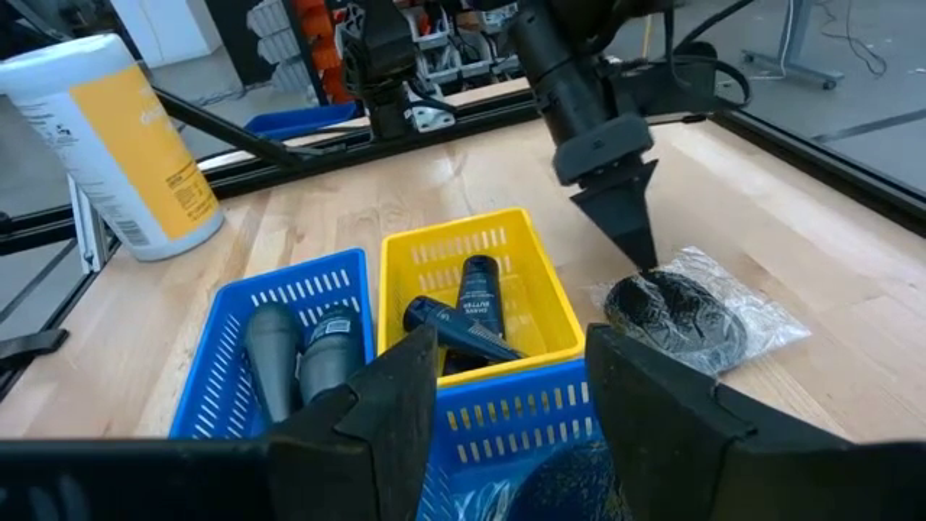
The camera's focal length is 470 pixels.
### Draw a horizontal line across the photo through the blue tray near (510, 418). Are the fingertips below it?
no

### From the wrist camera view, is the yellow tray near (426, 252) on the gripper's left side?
yes

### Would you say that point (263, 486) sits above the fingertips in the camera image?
no

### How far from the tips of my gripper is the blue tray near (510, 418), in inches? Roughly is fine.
about 6 inches

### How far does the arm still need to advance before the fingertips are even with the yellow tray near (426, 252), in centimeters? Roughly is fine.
about 25 centimeters

